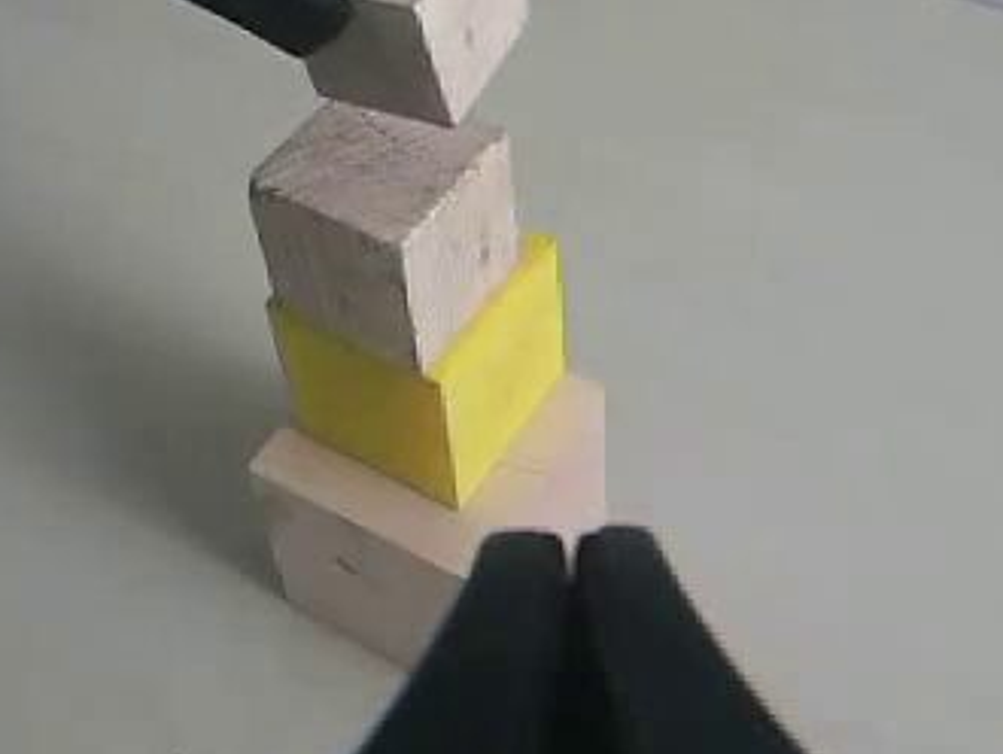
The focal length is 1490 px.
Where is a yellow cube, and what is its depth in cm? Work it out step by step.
Position in the image: (439, 427)
Endpoints: (299, 421), (564, 355)
Span in the image = sqrt((564 - 299)^2 + (421 - 355)^2) = 273 px
Physical span ≈ 8.2 cm
Distance from the camera = focal length * physical span / span in the image = 1490 * 8.2 / 273 = 44.8 cm
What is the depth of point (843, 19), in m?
0.73
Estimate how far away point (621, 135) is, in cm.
67.8
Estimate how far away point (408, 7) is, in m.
0.30
